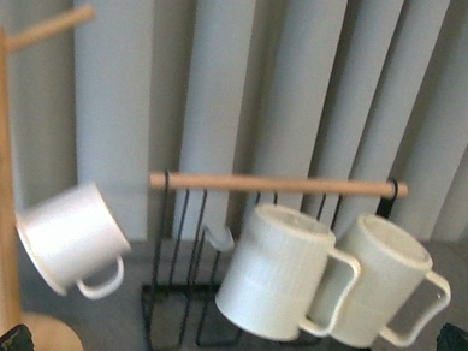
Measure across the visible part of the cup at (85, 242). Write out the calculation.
Physical size ≈ 6.8 cm
Endpoints: (37, 268), (118, 225)
Size in the image = √((118 - 37)² + (268 - 225)²) = 92 px
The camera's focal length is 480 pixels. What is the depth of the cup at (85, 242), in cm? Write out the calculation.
Depth = focal length · physical size / size in the image = 480 · 6.8 / 92 = 35.5 cm
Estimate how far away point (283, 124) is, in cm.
59.8
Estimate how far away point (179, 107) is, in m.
0.589
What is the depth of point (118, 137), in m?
0.564
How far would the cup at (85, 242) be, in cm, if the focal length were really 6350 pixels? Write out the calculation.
Depth = focal length · physical size / size in the image = 6350 · 6.8 / 92 = 469.3 cm
